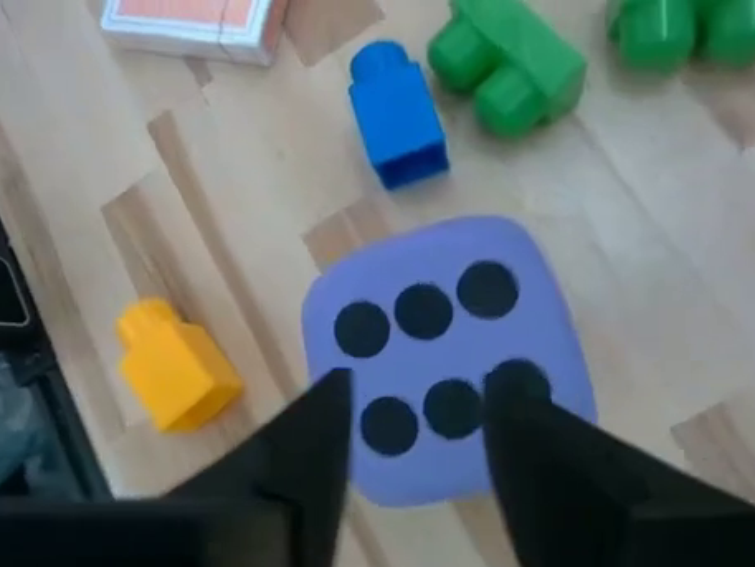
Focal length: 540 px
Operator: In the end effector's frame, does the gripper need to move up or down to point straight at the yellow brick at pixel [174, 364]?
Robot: down
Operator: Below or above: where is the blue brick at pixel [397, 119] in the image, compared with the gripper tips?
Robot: above
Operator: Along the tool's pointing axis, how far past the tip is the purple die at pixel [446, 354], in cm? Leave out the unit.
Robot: 4.1
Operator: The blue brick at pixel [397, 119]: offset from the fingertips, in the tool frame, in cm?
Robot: right by 0.1, then up by 4.7, then forward by 13.5
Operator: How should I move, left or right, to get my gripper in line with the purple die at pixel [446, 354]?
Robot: right
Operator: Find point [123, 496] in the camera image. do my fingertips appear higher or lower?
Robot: higher
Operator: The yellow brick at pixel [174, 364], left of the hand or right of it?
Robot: left
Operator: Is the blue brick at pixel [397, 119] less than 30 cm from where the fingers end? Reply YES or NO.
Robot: YES
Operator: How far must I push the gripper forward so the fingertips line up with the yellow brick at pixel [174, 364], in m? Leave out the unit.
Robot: 0.104
